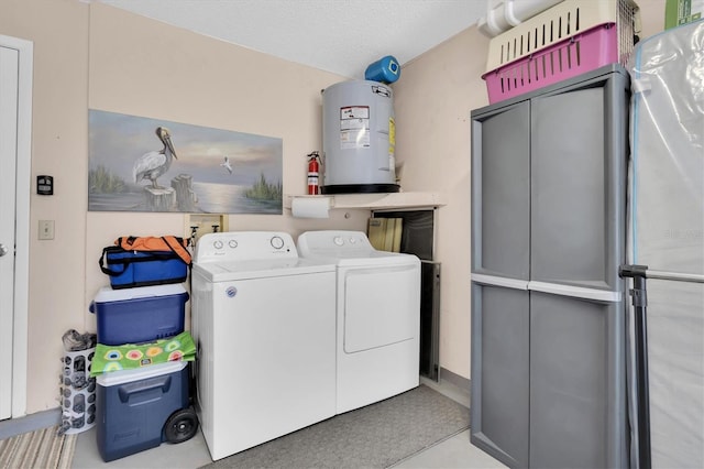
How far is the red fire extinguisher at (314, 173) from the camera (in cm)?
284.6
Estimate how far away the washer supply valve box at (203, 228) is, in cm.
244.5
